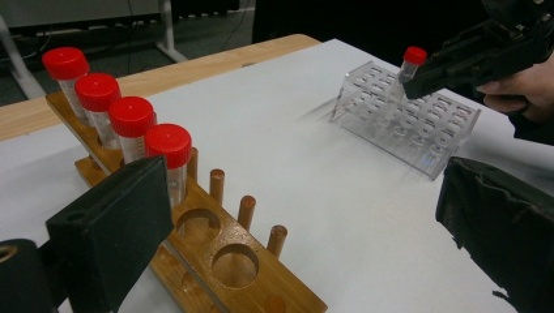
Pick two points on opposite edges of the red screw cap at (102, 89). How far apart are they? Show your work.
Real size ≈ 2.0 cm
Edges: (80, 101), (116, 83)
Size in pixels = √((116 − 80)² + (101 − 83)²) = 40 px
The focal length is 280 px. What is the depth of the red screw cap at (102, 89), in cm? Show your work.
Depth = focal length × real size ÷ size in pixels = 280 × 2.0 ÷ 40 = 14.0 cm
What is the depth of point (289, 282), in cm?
13.8
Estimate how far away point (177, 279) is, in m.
0.196
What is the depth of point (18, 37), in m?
1.542
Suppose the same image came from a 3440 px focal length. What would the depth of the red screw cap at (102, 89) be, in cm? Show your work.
Depth = focal length × real size ÷ size in pixels = 3440 × 2.0 ÷ 40 = 172.0 cm
